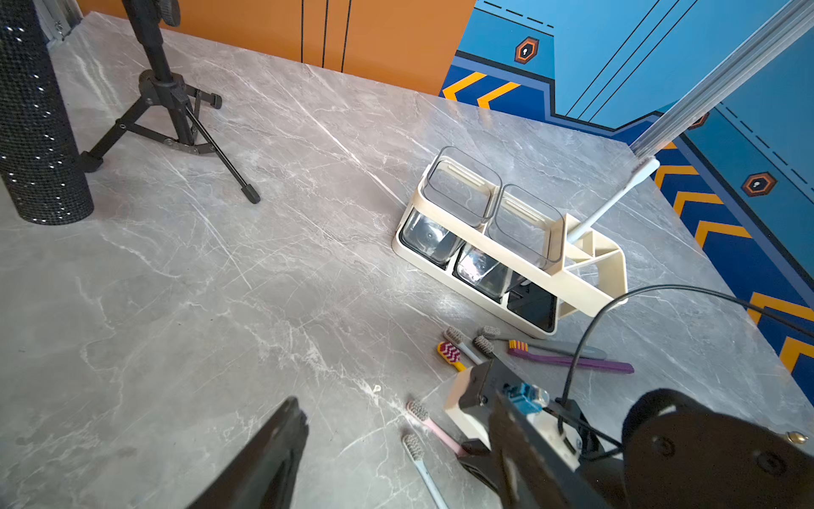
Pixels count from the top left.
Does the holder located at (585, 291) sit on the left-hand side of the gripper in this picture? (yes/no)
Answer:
No.
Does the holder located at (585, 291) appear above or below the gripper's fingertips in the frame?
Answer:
In the frame, the holder located at (585, 291) is above the gripper's fingertips.
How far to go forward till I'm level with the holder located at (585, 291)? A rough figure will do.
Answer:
16 cm or so.
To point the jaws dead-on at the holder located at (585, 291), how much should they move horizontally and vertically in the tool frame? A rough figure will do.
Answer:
Move the gripper 18 cm to the right and 7 cm down.
